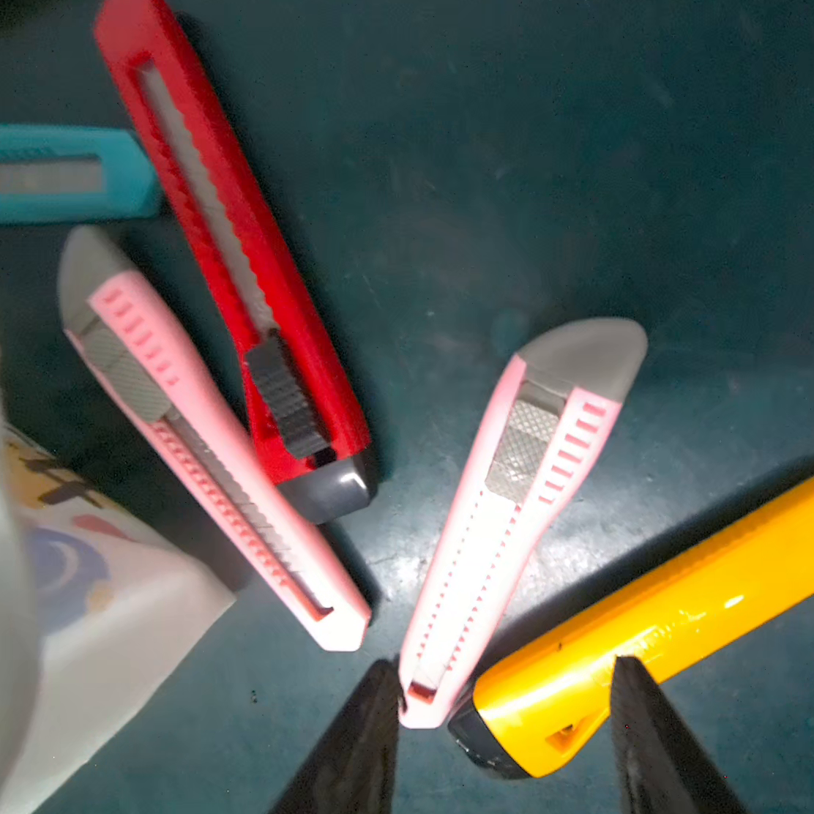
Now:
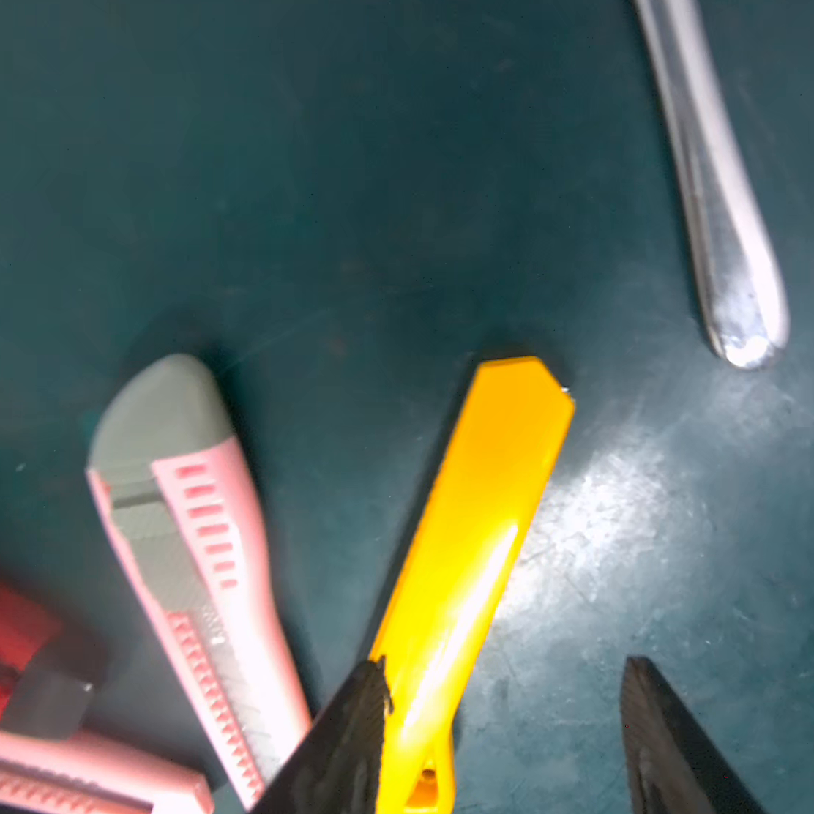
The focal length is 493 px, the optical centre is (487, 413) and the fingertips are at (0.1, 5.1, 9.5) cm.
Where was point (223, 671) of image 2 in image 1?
[481, 554]
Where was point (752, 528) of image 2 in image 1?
out of view
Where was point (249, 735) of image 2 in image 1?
[457, 610]
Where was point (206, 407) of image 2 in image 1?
[634, 373]
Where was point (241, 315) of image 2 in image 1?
[682, 319]
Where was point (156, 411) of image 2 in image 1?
[604, 354]
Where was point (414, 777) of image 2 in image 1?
[562, 724]
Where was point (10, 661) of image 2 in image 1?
[337, 447]
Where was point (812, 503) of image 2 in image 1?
out of view
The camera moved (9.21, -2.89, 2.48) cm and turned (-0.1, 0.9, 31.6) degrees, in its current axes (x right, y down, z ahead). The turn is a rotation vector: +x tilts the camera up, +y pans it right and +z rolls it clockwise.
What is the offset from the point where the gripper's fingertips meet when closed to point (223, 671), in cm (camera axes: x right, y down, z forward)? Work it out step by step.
Same point in image 1: (481, 554)
Lens distortion: small
Without the rotation = (481, 554) rotated by (0.1, -0.9, -31.6) degrees = (548, 537)
Disparity in x = 548 - 223 = 325 px
Pixels from centre = 548 - 487 = 61 px
Depth = (focal length * move right - pixels from centre * move ahead) / disparity = (493 * 9.21 - 61 * 2.48) / 325 = (4540.53 - 151.28) / 325 = 4389.25 / 325 = 13.5 cm
Right of the camera: about -7.3 cm
Down from the camera: about 6.6 cm
From the fingertips = (right, down, depth) - fingertips = (-7.3, 6.6, 13.5) - (0.1, 5.1, 9.5) = (-7.4, 1.5, 4.0) cm
Would closing now pinch that exact spot? no
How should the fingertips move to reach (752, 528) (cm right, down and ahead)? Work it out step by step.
Same point in image 1: out of view, so can't triangulate
Depth: about 13.4 cm
Right of the camera: about 7.2 cm
Down from the camera: about 2.9 cm
From the fingertips = (right, down, depth) - fingertips = (7.2, 2.9, 13.4) - (0.1, 5.1, 9.5) = (7.1, -2.2, 3.9) cm
Would closing now pinch that exact spot? no
